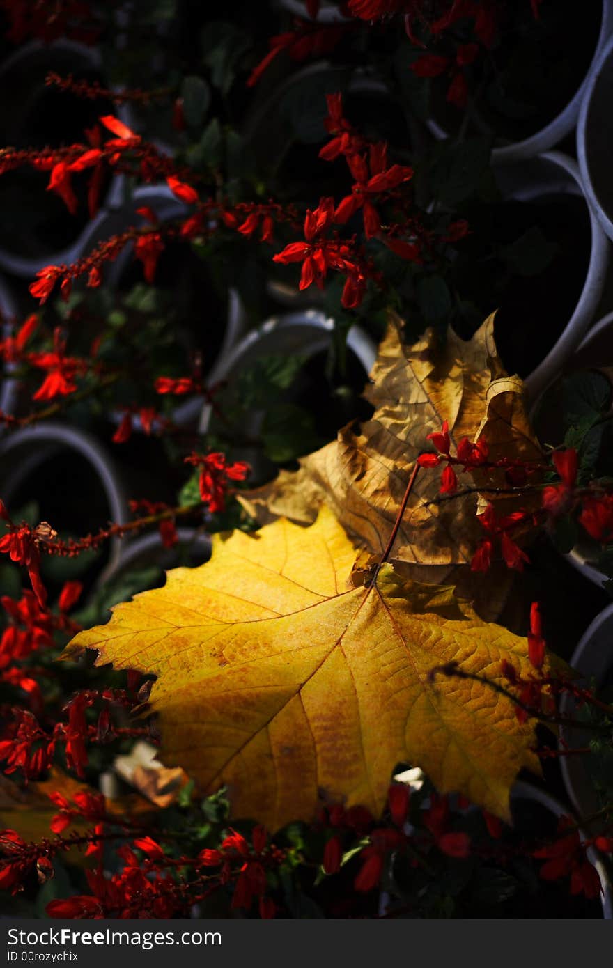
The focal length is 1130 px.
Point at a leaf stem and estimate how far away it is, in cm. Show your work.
Pixel: (397, 521)
Opposite edges: (374, 583), (417, 464)
Size in the image = √((417 - 374)² + (583 - 464)²) = 127 px
True size ≈ 5.0 cm
Distance from the camera = focal length · true size / size in the image = 1130 · 5.0 / 127 = 44.5 cm
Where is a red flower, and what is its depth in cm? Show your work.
Pixel: (325, 255)
Opposite edges: (304, 220), (357, 303)
Size in the image = √((357 - 304)² + (303 - 220)²) = 98 px
True size ≈ 3.9 cm
Distance from the camera = focal length · true size / size in the image = 1130 · 3.9 / 98 = 45.0 cm
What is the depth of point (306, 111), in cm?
56.3
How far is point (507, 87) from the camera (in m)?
0.520
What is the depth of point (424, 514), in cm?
45.8
